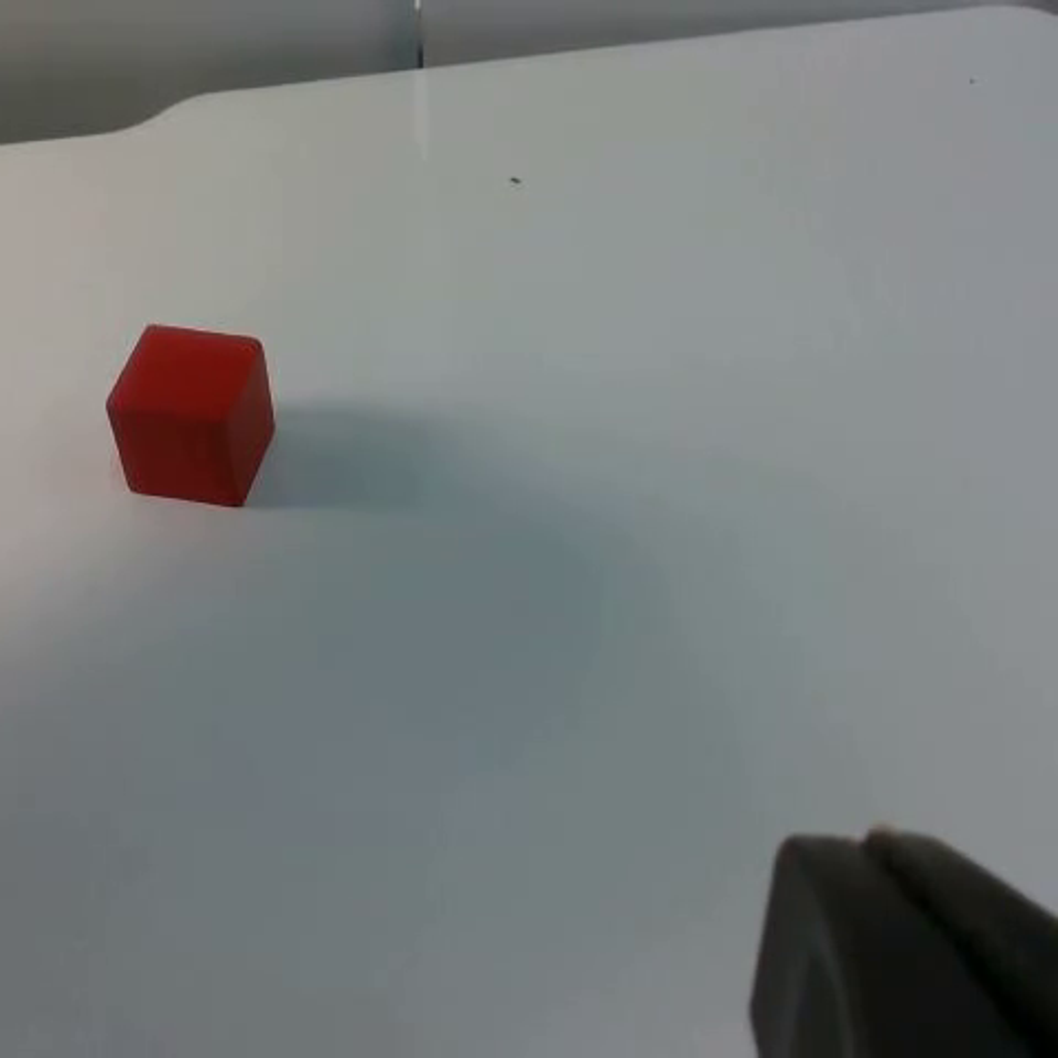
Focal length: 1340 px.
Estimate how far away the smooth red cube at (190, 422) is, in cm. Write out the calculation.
Physical size: about 6.6 cm
Endpoints: (180, 496), (203, 331)
Size in the image = sqrt((203 - 180)^2 + (496 - 331)^2) = 167 px
Distance = focal length * physical size / size in the image = 1340 * 6.6 / 167 = 53.0 cm
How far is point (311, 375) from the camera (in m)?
0.586
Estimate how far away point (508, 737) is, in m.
0.457
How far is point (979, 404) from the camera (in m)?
0.547
